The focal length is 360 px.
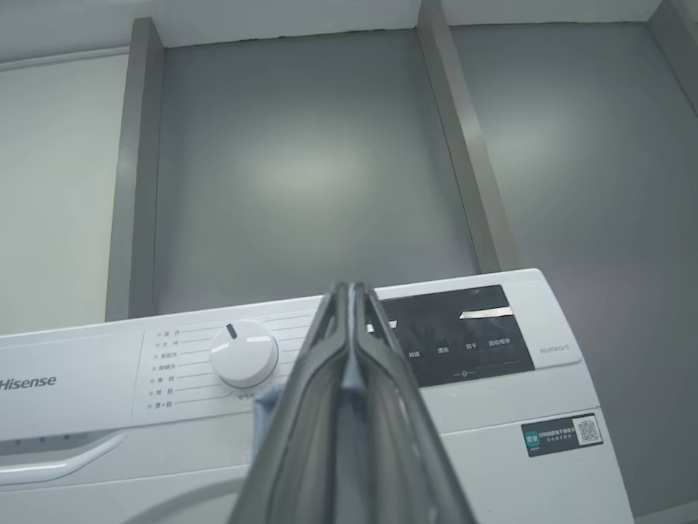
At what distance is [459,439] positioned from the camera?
27.8cm

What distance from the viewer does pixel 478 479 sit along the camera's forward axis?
0.269m

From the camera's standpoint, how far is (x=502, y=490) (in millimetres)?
267

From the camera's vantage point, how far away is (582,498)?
0.871 feet

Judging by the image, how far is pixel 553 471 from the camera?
272 mm

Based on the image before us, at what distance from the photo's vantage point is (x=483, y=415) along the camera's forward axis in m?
0.285

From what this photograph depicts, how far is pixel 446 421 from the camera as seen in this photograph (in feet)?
0.926

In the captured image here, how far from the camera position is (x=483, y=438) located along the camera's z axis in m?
0.279
